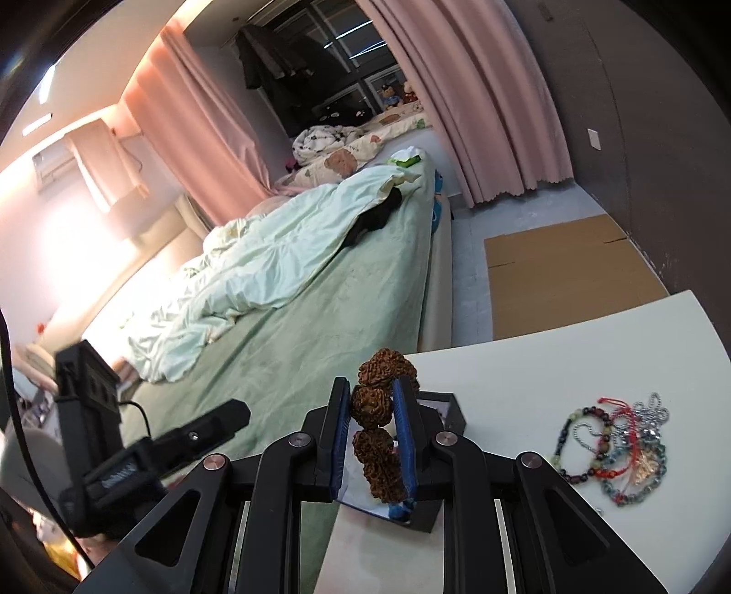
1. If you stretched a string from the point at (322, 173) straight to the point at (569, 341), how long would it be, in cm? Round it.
about 179 centimetres
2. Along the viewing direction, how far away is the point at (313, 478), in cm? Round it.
about 7 centimetres
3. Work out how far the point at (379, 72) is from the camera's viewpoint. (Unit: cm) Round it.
about 177 centimetres
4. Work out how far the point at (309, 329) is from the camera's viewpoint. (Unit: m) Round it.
about 0.53 metres
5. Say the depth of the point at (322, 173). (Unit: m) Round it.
about 1.67 metres
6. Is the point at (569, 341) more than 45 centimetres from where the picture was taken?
no
